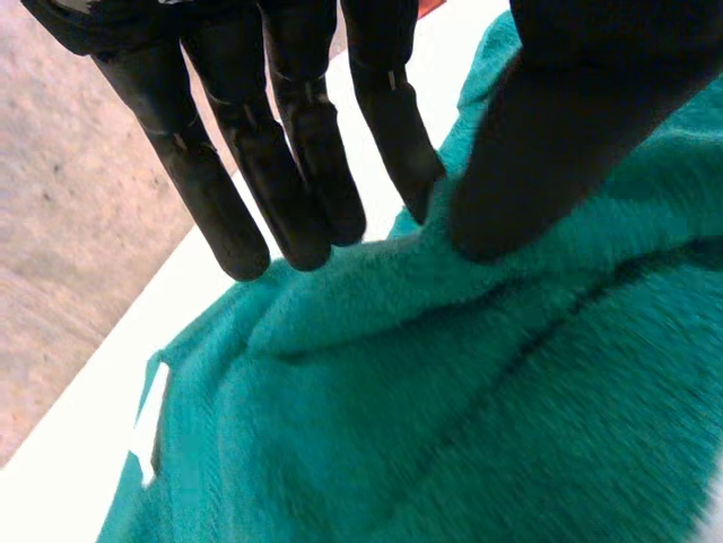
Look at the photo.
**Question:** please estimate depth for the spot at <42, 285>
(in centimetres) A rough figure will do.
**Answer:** 50

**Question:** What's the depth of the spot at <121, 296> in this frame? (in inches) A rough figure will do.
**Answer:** 22

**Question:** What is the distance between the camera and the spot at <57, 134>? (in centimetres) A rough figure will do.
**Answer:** 53

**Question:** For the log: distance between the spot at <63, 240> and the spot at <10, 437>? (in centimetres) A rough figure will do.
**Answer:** 22

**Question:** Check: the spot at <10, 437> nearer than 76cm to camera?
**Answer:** Yes.

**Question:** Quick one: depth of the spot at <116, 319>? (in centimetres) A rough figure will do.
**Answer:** 55

